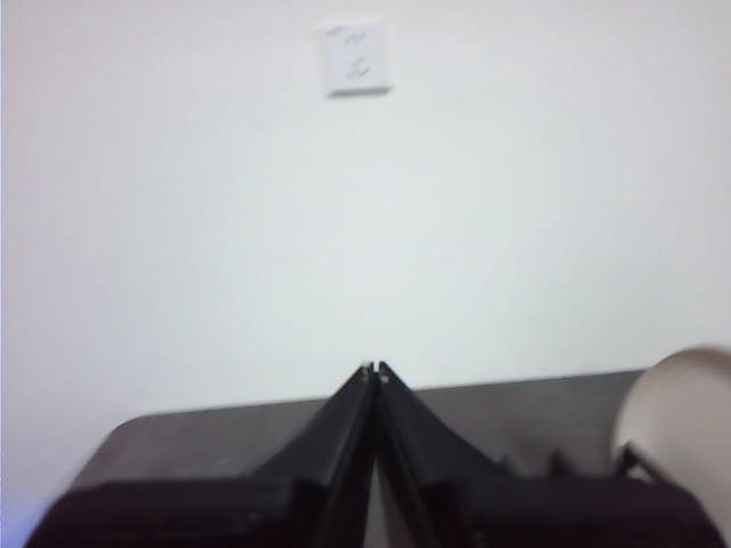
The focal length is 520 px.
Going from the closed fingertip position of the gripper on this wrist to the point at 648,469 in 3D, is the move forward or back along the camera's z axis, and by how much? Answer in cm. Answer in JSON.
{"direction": "forward", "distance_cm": 37.5}

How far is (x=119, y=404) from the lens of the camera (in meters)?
0.790

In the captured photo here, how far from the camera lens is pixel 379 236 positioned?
76.8 cm

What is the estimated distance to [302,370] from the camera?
808 mm

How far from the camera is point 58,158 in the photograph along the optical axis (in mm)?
706

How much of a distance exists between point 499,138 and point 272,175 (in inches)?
12.99

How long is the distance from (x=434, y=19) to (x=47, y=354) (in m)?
0.728

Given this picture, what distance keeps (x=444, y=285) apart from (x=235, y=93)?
0.407 metres

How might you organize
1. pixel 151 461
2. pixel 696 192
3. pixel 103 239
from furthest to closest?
pixel 696 192 > pixel 103 239 > pixel 151 461

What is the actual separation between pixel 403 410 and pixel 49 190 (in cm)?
77.3

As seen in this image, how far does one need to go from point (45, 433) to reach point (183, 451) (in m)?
0.252

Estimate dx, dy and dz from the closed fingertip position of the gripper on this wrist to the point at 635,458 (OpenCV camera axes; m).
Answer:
(0.265, 0.160, 0.397)

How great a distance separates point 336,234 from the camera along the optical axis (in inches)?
29.97

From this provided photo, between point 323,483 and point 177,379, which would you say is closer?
point 323,483

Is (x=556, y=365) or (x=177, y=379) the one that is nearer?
(x=177, y=379)

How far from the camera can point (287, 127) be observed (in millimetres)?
723

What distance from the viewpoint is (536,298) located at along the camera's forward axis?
0.815m

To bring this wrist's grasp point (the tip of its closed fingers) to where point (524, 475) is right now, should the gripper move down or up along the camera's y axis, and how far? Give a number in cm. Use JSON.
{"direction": "down", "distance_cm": 20.9}

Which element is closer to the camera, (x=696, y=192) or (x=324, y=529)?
(x=324, y=529)

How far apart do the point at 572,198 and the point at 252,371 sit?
552 millimetres

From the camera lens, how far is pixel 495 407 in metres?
0.761

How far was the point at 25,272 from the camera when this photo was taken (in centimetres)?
73.4

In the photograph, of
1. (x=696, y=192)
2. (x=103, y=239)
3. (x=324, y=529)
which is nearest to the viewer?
(x=324, y=529)

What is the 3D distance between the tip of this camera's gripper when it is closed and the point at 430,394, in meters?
0.700

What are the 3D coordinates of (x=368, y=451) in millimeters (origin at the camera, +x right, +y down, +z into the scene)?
(-1, 38, 112)

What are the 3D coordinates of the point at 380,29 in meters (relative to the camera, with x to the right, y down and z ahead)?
(0.009, -0.332, 0.704)

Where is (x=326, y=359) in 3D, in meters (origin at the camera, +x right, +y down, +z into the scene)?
(-0.075, 0.132, 0.807)
